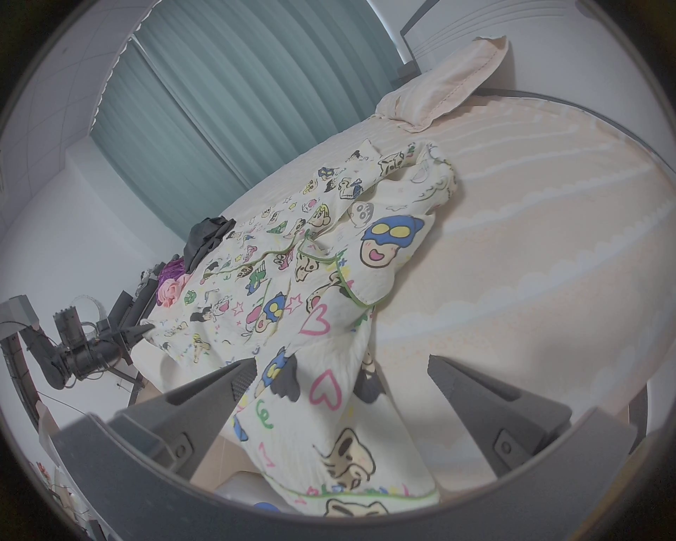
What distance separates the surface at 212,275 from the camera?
It's 38.0 cm away.
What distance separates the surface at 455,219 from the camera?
It's 14.9 cm away.
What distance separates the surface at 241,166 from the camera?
It's 147.6 cm away.
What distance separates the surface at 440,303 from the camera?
It's 11.3 cm away.
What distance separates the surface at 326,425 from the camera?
It's 8.8 cm away.
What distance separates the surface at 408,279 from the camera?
It's 13.8 cm away.
